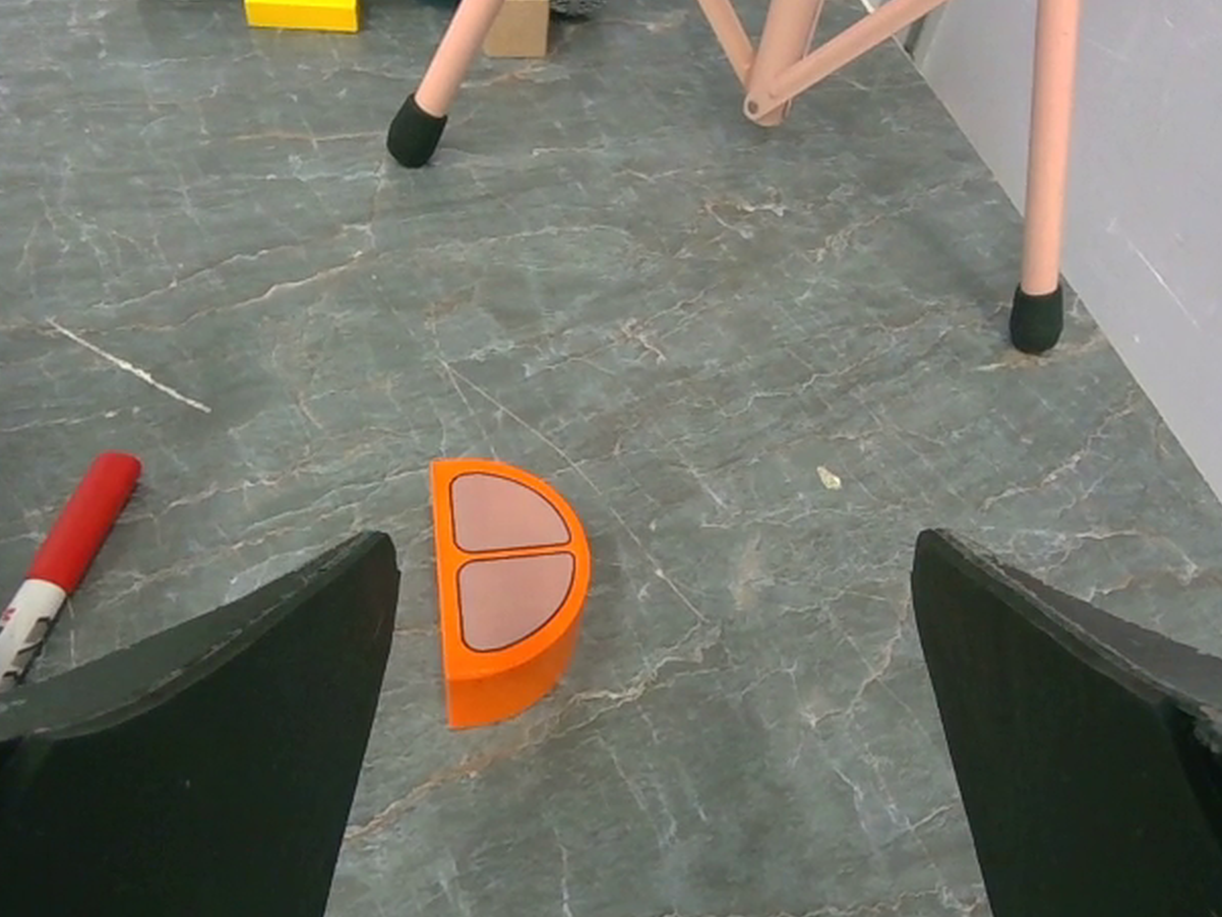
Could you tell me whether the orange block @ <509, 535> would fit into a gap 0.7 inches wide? No
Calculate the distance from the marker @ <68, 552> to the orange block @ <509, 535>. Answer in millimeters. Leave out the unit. 117
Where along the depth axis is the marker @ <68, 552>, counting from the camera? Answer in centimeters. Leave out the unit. 22.9
